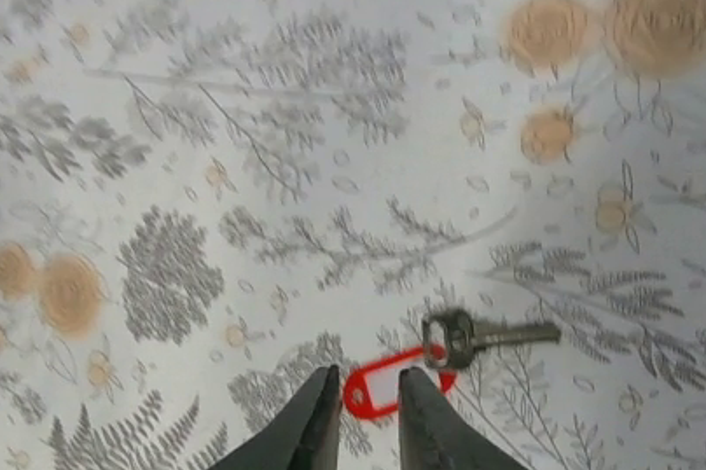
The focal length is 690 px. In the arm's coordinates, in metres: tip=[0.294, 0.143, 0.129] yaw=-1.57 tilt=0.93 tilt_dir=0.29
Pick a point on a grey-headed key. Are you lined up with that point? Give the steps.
Grey-headed key: pixel (449, 329)
Spot straight below the gripper: (488, 342)
Error right in the image ≈ -0.015 m
Error up in the image ≈ 0.004 m
Image right, in the arm's axes = (cos(yaw), sin(yaw)) = (cos(-1.57), sin(-1.57)) = (0.001, -1.000)
Image up, in the arm's axes = (-sin(yaw), cos(yaw)) = (1.000, 0.001)
Move = error right · image right + error up · image up = -0.015 · (0.001, -1.000) + 0.004 · (1.000, 0.001) = (0.004, 0.015) m
New position = tip + move = (0.294, 0.143) + (0.004, 0.015) = (0.298, 0.158) m
Distance to move = √(0.004² + 0.015²) = 0.016 m
Lined up (within 0.02 m)? 0.016 < 0.02, so yes
